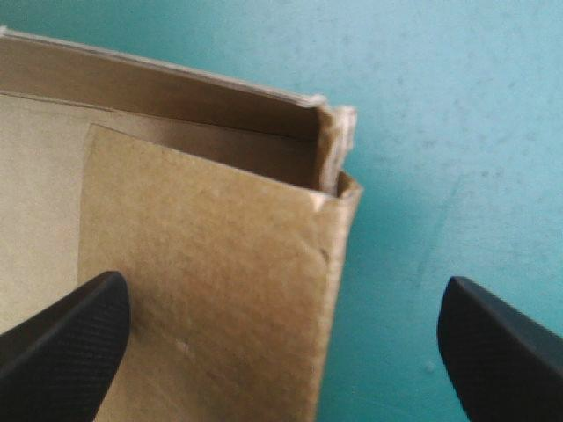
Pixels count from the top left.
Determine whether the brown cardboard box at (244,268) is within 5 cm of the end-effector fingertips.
yes
